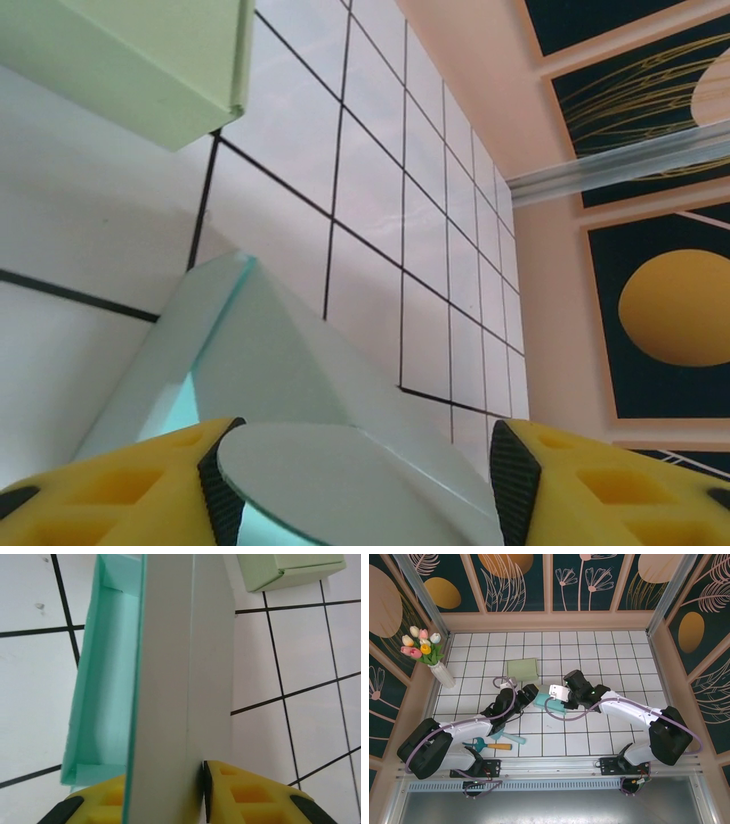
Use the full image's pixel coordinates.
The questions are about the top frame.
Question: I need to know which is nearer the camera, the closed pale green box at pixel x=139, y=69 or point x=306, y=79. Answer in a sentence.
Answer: Comparing the closed pale green box at pixel x=139, y=69 with point x=306, y=79, the nearer to the camera is the closed pale green box at pixel x=139, y=69.

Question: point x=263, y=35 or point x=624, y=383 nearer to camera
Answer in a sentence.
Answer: Looking at point x=263, y=35 and point x=624, y=383, the camera sits closer to point x=263, y=35.

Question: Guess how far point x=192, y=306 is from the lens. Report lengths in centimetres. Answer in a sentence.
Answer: The z-distance from the camera to point x=192, y=306 is 18.3 cm.

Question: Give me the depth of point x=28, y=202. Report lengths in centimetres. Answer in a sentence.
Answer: Point x=28, y=202 appears at a camera distance of 15.2 cm.

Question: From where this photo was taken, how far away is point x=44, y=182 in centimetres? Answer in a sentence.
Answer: Along the camera's viewing axis, point x=44, y=182 is 15.7 cm out.

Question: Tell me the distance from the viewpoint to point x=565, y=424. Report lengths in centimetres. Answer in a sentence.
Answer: The distance between the lens and point x=565, y=424 is 67.6 cm.

